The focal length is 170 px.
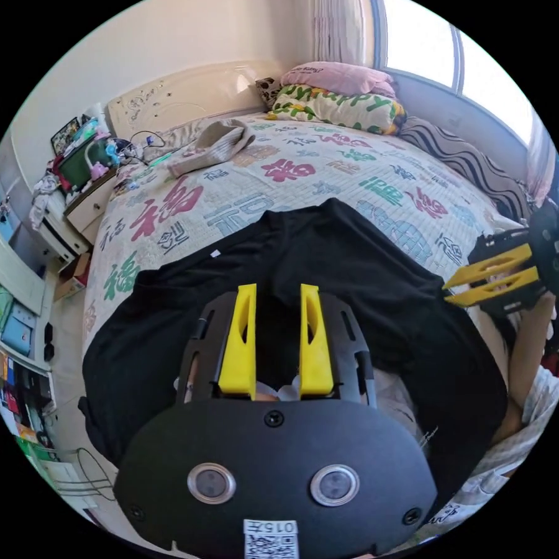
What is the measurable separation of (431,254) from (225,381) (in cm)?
37.5

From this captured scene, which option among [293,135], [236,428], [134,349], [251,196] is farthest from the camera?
[293,135]

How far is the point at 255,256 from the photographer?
252 mm

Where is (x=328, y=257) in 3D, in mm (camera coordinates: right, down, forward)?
(71, -32, 245)

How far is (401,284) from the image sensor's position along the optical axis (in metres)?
0.218

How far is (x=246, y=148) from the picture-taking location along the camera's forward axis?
0.563m

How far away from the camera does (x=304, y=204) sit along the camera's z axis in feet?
1.088

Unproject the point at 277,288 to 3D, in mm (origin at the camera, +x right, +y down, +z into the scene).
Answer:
(-2, 11, 221)

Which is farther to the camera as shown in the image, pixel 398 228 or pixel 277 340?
pixel 398 228

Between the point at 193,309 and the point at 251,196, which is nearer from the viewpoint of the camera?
the point at 193,309

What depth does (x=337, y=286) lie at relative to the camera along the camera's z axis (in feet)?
0.719

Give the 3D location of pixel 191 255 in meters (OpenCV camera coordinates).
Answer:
(-0.146, -0.040, 0.267)

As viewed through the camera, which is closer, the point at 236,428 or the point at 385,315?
the point at 236,428

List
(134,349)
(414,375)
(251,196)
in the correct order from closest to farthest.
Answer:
(414,375) < (134,349) < (251,196)

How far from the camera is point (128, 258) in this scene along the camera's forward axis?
0.995 feet

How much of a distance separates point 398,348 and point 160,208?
59.4 cm

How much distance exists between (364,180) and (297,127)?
707mm

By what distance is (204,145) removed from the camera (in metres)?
0.537

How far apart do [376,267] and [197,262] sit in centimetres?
27.3

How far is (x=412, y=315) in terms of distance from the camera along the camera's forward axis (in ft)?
0.635

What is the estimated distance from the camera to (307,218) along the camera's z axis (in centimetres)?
30.1

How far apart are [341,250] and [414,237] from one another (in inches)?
6.80

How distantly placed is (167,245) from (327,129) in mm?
990
